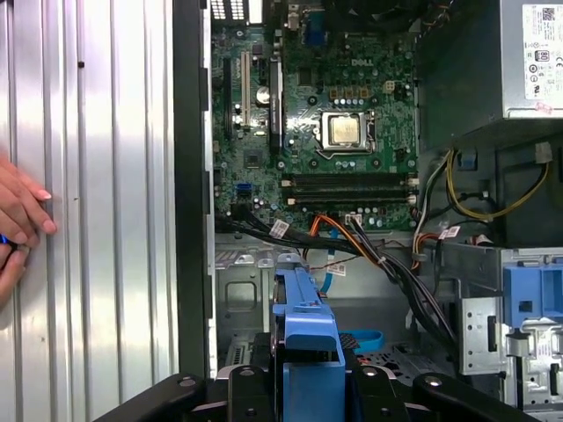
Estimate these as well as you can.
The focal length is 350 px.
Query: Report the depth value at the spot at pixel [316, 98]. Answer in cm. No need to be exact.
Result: 41 cm.
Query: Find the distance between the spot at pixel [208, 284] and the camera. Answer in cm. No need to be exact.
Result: 25 cm.
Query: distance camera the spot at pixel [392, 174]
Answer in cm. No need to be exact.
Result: 42 cm.
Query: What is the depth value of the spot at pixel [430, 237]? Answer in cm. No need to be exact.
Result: 39 cm.
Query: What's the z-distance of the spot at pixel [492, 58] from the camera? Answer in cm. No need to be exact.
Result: 29 cm.
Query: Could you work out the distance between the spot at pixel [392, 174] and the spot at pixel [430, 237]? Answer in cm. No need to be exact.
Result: 9 cm.
